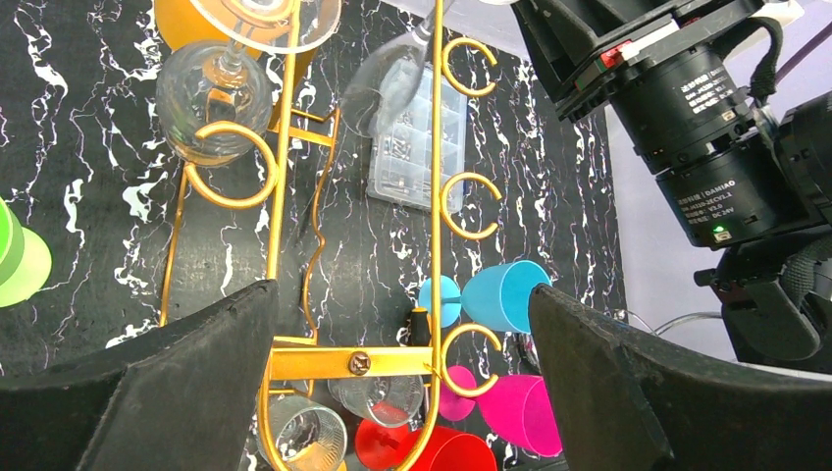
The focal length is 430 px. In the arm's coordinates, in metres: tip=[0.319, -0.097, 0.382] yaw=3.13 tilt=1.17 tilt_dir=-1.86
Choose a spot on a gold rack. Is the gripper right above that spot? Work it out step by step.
Gold rack: pixel (310, 362)
Spot straight below the gripper: (217, 315)
Gap right in the image ~ -0.018 m (measured in the arm's xy plane; from this camera angle, the point appears right of the landing spot)
Gap up in the image ~ -0.026 m
Image right, in the arm's axes = (cos(yaw), sin(yaw)) = (cos(3.13), sin(3.13)) = (-1.000, 0.012)
Image up, in the arm's axes = (-sin(yaw), cos(yaw)) = (-0.012, -1.000)
Move = gap right * image right + gap up * image up = -0.018 * (-1.000, 0.012) + (-0.026) * (-0.012, -1.000) = (0.018, 0.026) m
Target = tip + move = (0.319, -0.097) + (0.018, 0.026) = (0.337, -0.071) m
Distance to move = sqrt(0.018**2 + 0.026**2) = 0.032 m
Lined up (within 0.02 m)? 0.032 >= 0.02, so no
